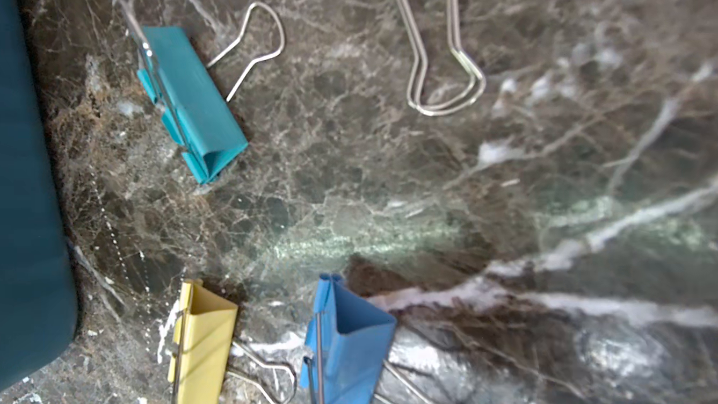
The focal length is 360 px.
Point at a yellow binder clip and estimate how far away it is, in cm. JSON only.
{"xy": [203, 333], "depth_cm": 14.5}
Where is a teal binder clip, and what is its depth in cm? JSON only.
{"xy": [174, 78], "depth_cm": 12.8}
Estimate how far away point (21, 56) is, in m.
0.17
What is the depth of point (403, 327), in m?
0.13
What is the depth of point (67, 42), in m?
0.17
